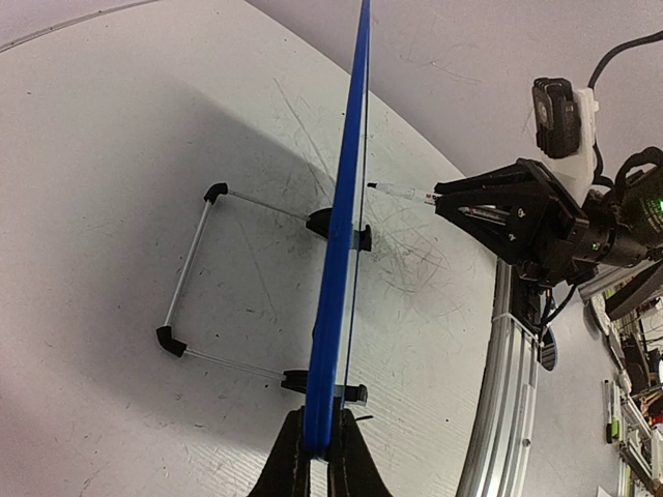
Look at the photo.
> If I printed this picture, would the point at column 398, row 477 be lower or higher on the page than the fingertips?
Lower.
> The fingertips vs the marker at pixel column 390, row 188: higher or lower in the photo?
Lower.
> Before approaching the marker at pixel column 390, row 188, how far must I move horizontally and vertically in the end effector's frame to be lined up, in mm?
88 mm to the right / 48 mm down.
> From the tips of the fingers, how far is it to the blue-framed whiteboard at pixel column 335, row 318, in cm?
3.8 cm.
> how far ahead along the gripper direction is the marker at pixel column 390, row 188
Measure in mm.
387 mm.
